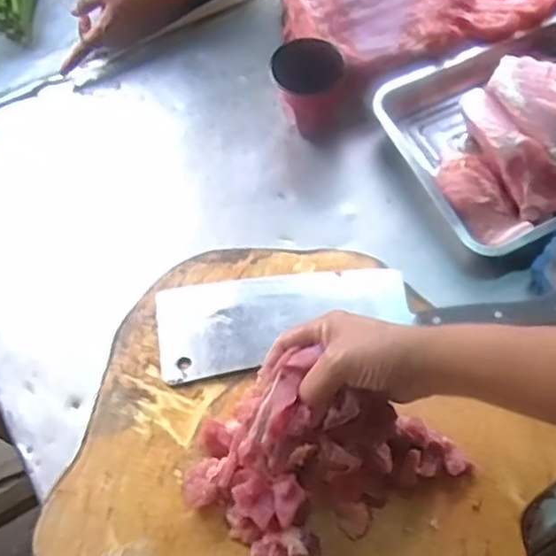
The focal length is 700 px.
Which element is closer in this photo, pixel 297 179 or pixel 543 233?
pixel 543 233

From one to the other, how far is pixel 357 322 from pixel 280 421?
0.292ft

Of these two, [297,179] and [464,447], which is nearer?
[464,447]

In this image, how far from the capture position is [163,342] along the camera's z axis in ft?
2.04

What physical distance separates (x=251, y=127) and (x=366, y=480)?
0.48 meters

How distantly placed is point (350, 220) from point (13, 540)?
40.49 inches

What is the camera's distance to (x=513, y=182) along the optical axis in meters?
0.74

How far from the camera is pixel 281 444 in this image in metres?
0.49

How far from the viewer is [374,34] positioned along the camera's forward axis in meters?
0.83

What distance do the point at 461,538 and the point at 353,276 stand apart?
0.25 metres

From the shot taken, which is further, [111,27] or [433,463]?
[111,27]

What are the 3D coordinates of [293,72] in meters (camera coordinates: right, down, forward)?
(0.019, -0.219, 0.766)

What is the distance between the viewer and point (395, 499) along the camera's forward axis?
1.752ft

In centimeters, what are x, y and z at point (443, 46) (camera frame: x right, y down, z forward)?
(19.5, -27.0, 82.0)

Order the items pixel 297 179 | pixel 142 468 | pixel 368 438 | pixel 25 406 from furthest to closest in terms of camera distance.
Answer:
pixel 297 179
pixel 25 406
pixel 142 468
pixel 368 438

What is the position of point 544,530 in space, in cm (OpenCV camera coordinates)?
(24.7, 23.4, 61.3)

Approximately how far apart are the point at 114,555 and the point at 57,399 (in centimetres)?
29.4

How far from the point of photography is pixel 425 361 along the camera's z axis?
45.9 centimetres

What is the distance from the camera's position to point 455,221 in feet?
2.44

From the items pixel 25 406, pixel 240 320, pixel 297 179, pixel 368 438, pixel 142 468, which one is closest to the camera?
pixel 368 438

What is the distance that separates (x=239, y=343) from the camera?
0.61m

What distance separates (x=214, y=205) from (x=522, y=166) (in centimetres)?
34.3

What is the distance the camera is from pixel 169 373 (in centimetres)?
60.6
